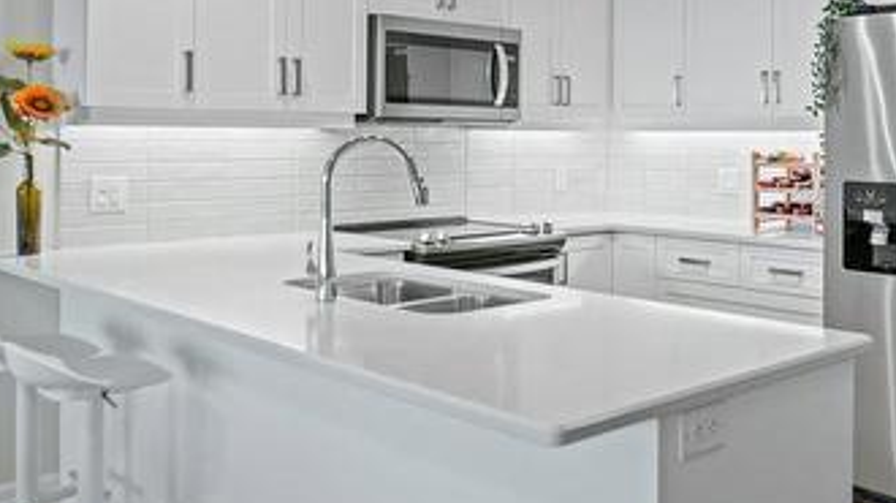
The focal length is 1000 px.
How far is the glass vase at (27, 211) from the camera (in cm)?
323.2
